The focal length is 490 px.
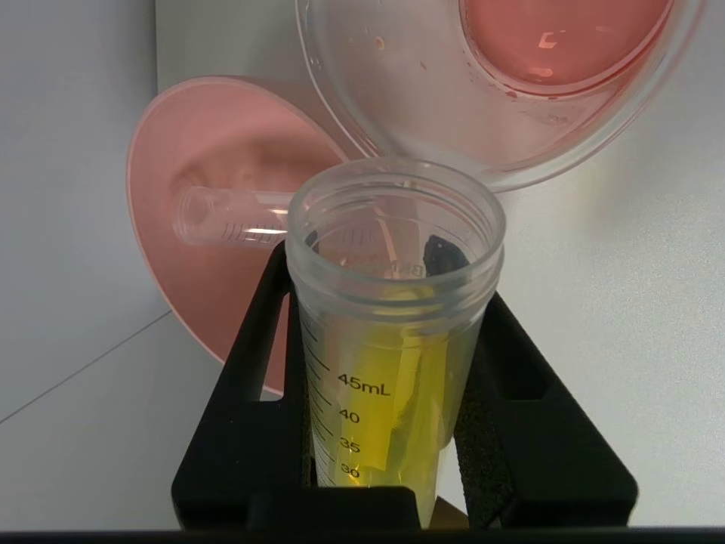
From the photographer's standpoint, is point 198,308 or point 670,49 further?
point 198,308

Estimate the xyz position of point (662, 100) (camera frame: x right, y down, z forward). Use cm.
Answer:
(10.6, -6.1, 17.8)

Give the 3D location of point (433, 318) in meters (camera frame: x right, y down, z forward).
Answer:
(0.012, 0.008, 0.082)

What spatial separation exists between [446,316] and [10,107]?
0.248m

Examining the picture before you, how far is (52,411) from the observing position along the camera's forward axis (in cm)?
34.6

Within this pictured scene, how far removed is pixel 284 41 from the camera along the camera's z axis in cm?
23.9

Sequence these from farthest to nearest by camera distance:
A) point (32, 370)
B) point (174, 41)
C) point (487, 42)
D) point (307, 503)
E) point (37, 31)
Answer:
point (32, 370)
point (174, 41)
point (37, 31)
point (487, 42)
point (307, 503)

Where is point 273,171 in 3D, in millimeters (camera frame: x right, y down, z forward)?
(-49, -54, 260)

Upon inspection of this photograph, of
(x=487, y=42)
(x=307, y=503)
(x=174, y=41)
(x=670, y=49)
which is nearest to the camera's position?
(x=307, y=503)

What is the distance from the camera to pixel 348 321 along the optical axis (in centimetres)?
8.3

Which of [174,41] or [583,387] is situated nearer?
[583,387]

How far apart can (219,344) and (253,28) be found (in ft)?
0.542

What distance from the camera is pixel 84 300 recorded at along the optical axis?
32.5 cm

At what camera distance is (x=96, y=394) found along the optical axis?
379 millimetres

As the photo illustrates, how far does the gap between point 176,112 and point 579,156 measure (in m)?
0.167

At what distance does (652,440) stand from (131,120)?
33.5cm

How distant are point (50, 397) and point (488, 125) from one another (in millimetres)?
341

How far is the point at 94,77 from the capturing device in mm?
255

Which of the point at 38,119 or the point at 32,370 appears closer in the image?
the point at 38,119

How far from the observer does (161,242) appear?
253 millimetres

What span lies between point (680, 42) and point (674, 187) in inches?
2.00

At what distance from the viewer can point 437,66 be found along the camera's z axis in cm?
20.7

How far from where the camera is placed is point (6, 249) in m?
0.256
